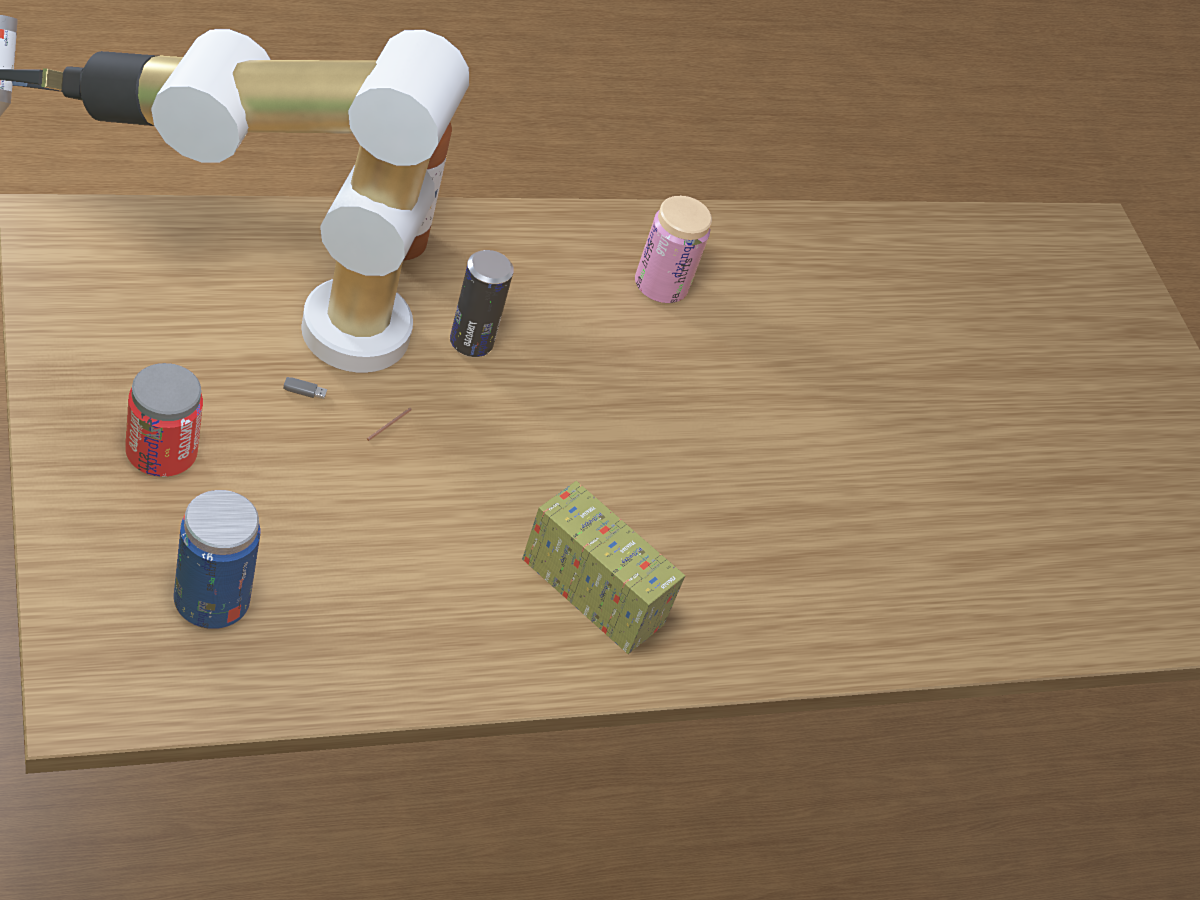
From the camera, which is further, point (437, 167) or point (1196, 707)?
point (1196, 707)

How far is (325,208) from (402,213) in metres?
0.344

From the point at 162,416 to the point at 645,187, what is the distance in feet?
6.644

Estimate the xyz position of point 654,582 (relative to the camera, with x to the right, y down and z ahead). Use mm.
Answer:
(57, 138, 2021)

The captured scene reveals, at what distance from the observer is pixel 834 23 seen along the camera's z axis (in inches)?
173.15

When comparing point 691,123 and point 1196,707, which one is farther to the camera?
point 691,123

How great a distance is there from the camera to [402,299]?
7.486ft

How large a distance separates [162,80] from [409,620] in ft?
2.030

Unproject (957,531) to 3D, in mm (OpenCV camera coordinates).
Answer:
(423, 96, 2292)

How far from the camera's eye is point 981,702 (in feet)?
10.665

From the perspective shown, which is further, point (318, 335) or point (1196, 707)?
point (1196, 707)

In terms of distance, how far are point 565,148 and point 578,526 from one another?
1992 mm

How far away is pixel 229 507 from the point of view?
6.237 feet

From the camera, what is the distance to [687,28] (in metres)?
4.262

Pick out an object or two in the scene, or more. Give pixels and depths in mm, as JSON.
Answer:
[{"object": "can", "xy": [481, 303], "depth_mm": 2221}]

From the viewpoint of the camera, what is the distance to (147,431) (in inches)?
79.61

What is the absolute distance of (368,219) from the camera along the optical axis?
2069 millimetres

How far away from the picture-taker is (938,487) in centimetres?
233.1
